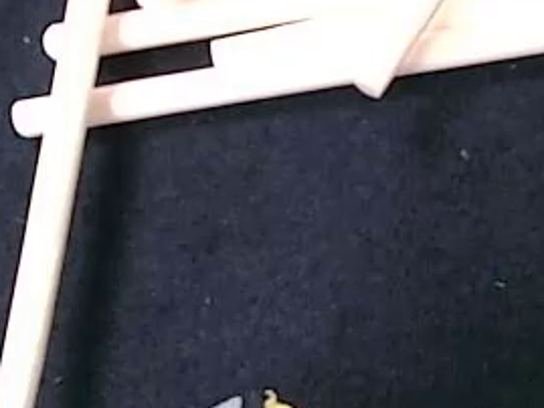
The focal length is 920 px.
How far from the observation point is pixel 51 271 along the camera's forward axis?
135 mm

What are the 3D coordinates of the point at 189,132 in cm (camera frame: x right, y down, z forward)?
(-1.3, -1.1, 14.1)

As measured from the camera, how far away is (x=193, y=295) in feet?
0.450

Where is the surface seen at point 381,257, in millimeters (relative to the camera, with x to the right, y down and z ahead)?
(16, 8, 135)

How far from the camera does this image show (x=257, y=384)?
0.134 m

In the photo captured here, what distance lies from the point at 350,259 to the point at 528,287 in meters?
0.026

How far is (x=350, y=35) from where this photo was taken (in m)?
0.136

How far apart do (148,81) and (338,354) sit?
0.049 m

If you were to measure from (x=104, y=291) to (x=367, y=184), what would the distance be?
0.140 ft

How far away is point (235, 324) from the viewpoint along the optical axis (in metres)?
0.136

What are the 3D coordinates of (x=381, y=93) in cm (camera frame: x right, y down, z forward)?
(1.6, -1.6, 13.9)

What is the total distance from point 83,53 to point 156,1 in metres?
0.013

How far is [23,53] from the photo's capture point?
146 mm

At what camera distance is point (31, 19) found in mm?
147

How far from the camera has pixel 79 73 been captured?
5.34 inches

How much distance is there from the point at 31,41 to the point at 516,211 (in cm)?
7.8

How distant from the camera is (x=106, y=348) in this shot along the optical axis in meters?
0.137

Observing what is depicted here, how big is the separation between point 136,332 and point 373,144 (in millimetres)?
45
